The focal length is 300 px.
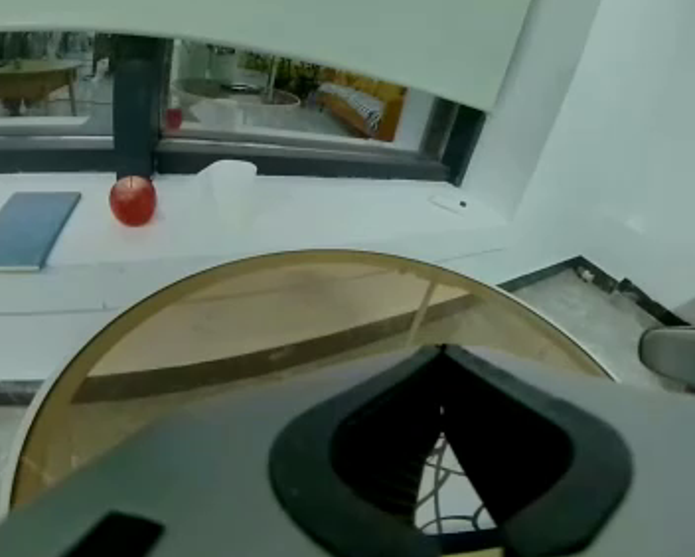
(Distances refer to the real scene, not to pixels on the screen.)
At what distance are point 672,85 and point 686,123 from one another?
0.696ft

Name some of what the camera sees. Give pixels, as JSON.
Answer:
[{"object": "red ball", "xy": [131, 200]}, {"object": "blue book", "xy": [20, 228]}]

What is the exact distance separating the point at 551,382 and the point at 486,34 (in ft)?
2.737

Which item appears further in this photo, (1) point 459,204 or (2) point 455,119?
(2) point 455,119

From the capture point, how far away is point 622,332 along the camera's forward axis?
39.44 inches

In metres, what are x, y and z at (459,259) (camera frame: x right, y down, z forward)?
(0.303, -0.045, 0.789)

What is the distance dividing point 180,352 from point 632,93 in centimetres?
141.9

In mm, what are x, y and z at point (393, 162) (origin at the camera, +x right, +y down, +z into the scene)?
(128, -343, 843)

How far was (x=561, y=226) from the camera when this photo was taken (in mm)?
969

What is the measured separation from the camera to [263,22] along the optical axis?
41.3 centimetres

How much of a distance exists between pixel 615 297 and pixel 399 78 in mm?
1585

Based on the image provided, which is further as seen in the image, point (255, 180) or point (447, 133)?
point (447, 133)

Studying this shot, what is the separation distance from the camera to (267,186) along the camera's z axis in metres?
0.678

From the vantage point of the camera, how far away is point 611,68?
498 mm

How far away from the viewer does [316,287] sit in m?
0.422

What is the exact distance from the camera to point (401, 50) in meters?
0.515

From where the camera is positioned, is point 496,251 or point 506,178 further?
point 496,251

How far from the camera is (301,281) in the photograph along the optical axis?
415mm
